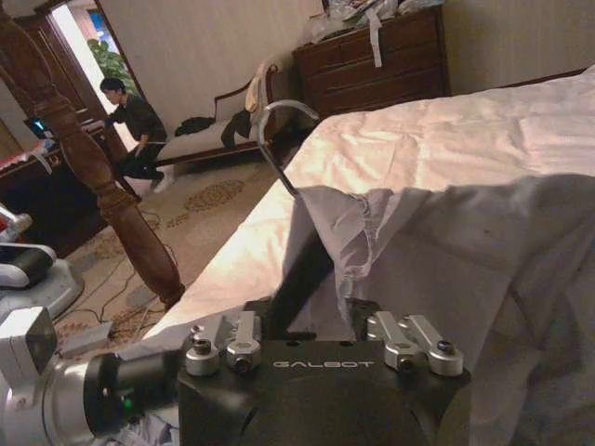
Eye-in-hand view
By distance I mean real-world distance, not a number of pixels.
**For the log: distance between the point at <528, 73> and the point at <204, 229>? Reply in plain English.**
I'd say 9.7 ft.

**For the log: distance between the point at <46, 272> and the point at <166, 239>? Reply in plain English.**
I'd say 2.6 ft.

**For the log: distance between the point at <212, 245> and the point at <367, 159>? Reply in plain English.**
I'd say 4.9 ft.

